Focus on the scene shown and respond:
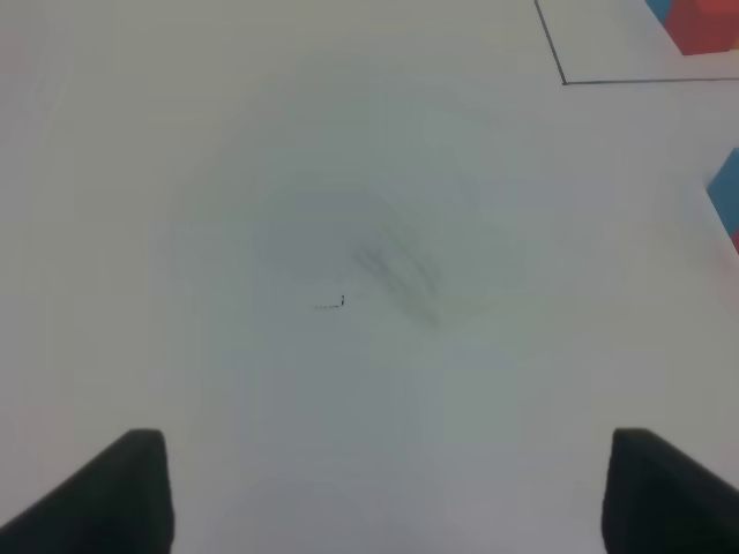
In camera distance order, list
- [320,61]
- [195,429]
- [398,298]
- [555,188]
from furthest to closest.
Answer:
[320,61] → [555,188] → [398,298] → [195,429]

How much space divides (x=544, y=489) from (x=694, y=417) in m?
0.09

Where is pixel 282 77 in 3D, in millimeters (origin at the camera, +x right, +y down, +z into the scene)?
(-62, -141, 508)

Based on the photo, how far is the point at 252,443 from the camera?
35.2 centimetres

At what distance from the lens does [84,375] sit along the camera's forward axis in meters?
0.37

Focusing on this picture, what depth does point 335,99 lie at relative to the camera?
0.50 m

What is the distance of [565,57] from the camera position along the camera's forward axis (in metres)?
0.53

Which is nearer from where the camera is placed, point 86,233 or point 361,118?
point 86,233

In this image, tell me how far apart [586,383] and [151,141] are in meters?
0.31

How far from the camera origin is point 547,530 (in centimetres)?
33.2

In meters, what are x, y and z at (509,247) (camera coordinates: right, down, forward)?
(0.086, -0.016, 0.425)

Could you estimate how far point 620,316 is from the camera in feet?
1.31

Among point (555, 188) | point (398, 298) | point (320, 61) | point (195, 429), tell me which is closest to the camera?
point (195, 429)

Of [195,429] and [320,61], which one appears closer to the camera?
[195,429]

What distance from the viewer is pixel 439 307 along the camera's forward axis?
0.40 metres

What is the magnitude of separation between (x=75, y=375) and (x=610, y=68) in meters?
0.42

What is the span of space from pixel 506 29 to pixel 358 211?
0.704 feet

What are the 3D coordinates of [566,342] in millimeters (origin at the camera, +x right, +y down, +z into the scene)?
(110, 38, 390)

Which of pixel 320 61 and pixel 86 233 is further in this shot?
pixel 320 61

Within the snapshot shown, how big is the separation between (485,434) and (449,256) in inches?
4.40

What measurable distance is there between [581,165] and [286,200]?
0.20 metres

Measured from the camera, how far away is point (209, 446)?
351 mm

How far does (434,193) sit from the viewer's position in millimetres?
449
